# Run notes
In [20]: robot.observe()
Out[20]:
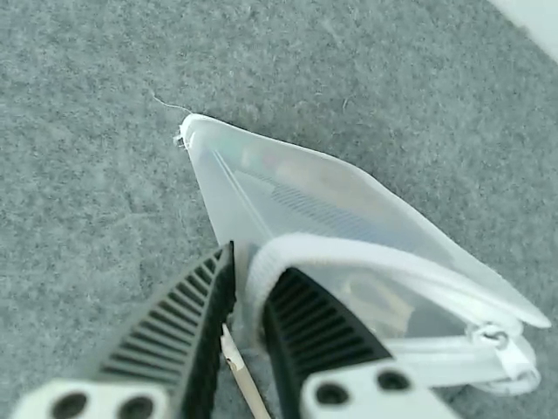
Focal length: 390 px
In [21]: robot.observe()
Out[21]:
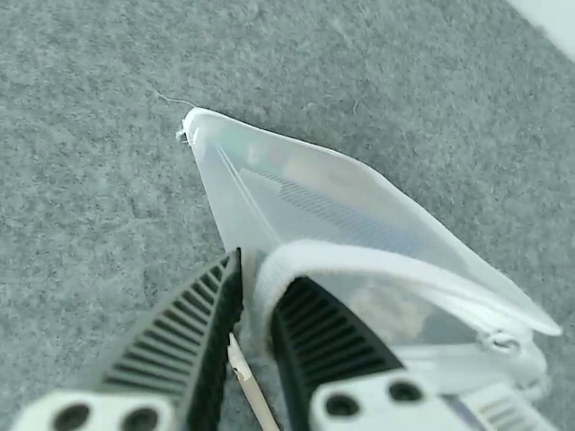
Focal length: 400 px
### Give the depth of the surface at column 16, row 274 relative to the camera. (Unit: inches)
10.3 in.

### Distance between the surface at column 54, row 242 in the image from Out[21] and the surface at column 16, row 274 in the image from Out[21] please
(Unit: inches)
1.2 in.

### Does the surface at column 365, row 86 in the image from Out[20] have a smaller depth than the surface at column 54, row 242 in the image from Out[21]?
No.

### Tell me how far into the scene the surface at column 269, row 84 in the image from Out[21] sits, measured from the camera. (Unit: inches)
13.1 in.

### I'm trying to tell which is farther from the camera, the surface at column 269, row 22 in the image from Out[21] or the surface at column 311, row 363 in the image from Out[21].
The surface at column 269, row 22 in the image from Out[21].

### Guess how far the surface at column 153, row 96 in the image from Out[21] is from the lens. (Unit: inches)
11.8 in.

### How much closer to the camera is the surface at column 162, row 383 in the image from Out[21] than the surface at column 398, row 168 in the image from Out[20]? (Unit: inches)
11.4 in.

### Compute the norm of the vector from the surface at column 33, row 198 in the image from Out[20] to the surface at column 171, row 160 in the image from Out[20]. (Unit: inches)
3.8 in.

